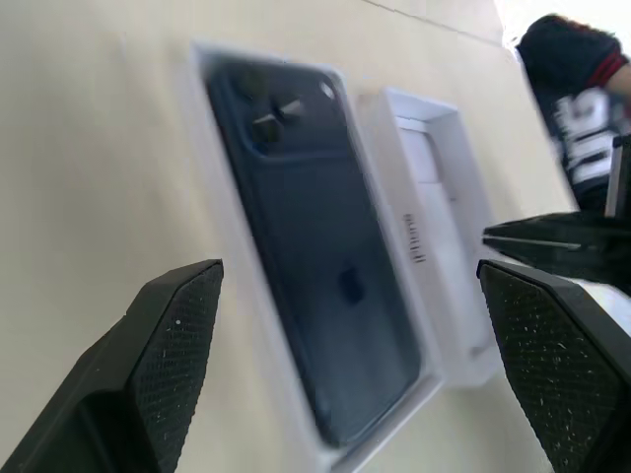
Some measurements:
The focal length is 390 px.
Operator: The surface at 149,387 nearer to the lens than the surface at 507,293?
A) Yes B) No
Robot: A)
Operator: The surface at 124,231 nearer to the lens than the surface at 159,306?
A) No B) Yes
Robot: A)
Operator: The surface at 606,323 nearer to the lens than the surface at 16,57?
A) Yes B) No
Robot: A)
